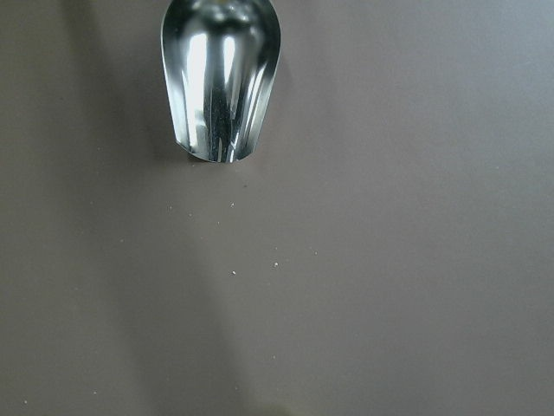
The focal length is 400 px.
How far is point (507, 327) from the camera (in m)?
0.37
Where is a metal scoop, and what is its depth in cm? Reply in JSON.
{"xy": [222, 78], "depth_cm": 33.4}
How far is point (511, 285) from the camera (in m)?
0.37
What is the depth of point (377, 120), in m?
0.36
